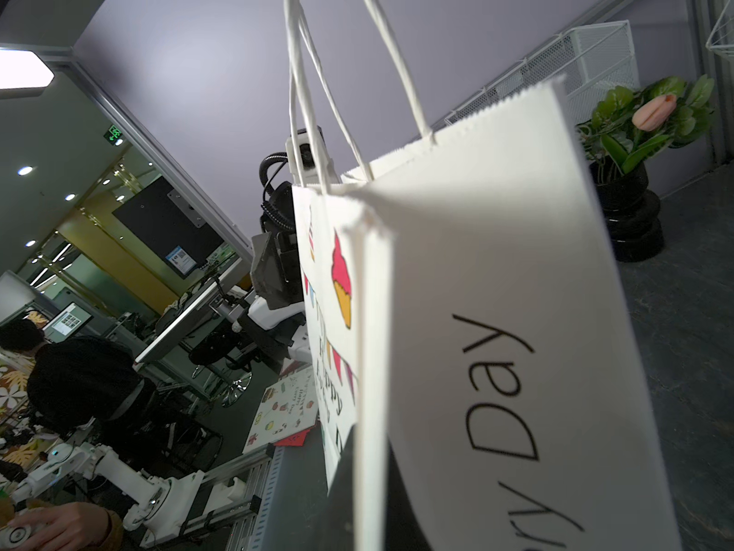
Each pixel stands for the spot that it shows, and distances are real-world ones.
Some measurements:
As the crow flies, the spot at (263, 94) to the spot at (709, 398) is 0.87 m.
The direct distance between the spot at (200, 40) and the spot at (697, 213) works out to 1.01 m.
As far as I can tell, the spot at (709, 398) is 0.41 m from the camera.
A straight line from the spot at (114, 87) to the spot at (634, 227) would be 1.06 m long.
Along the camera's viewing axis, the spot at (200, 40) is 0.59 m out.
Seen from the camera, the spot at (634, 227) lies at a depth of 0.56 m.
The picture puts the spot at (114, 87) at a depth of 0.64 m.
